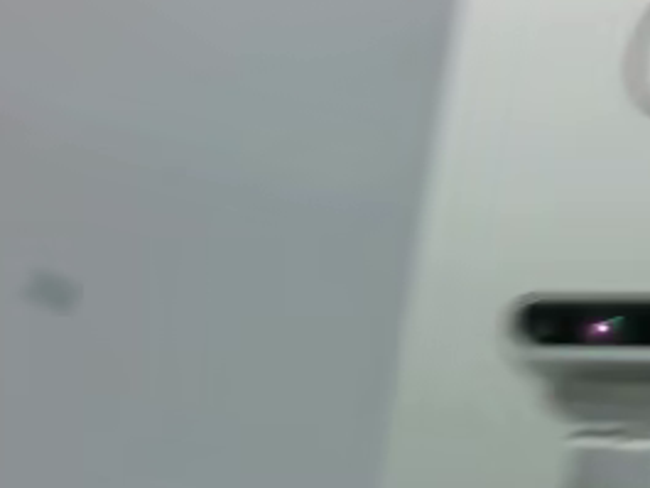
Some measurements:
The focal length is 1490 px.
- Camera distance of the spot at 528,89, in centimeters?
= 262.2
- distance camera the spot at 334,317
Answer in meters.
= 0.852
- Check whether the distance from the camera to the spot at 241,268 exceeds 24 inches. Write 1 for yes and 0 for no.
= 1
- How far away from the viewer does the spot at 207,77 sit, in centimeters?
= 86.7
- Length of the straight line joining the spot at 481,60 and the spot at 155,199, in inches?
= 71.6
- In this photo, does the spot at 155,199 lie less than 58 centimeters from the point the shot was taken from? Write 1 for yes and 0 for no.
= 0
